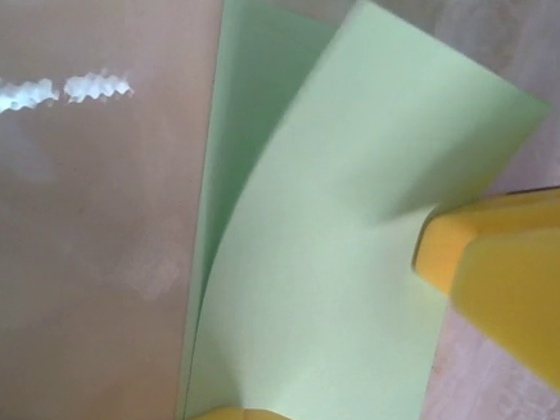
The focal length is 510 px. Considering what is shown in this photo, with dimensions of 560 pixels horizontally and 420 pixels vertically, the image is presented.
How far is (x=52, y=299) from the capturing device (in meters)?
0.059

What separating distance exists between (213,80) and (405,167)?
5.3 centimetres

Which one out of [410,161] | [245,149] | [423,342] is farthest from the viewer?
[423,342]

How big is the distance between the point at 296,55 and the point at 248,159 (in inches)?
0.70

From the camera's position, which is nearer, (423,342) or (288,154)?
(288,154)

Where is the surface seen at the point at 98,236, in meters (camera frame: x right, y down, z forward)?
(-0.023, 0.003, 0.062)

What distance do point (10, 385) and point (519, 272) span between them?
0.069 metres

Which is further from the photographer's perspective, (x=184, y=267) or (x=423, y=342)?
(x=423, y=342)

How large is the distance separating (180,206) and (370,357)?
7.4 cm

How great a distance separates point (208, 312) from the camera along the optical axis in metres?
0.079

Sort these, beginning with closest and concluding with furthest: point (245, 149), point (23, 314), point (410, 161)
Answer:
point (23, 314) < point (245, 149) < point (410, 161)

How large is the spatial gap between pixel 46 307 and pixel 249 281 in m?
0.035

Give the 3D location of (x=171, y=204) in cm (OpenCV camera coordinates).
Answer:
(-1.5, -0.1, 6.9)

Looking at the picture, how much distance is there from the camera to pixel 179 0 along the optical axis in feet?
0.206

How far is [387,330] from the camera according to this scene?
0.126m

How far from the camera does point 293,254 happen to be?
0.091 meters

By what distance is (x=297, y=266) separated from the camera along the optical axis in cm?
9.3

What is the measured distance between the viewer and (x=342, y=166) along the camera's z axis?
0.094 meters

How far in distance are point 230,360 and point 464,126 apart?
0.072m

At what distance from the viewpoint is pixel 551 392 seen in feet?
1.032

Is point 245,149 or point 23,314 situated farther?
point 245,149

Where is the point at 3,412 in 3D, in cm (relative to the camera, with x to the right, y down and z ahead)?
(-3.4, 2.5, 5.7)

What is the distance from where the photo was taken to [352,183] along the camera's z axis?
0.097 m
